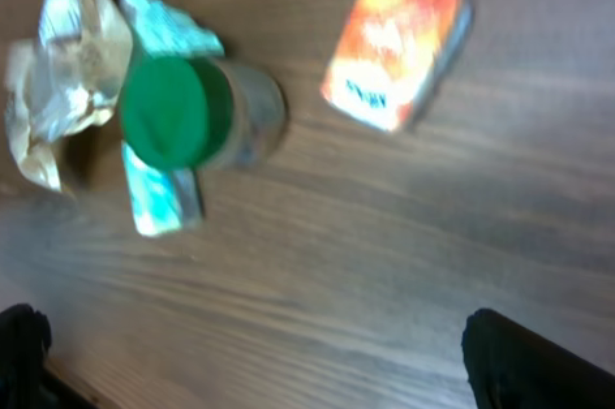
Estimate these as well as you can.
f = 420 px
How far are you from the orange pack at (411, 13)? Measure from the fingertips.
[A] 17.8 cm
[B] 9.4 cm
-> [A] 17.8 cm
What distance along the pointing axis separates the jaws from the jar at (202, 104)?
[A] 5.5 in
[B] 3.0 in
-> [A] 5.5 in
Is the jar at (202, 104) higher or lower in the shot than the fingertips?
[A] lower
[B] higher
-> [B] higher
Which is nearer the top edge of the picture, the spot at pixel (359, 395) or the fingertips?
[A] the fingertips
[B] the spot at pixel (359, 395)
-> [A] the fingertips
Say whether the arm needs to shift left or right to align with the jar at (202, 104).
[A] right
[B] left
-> [B] left
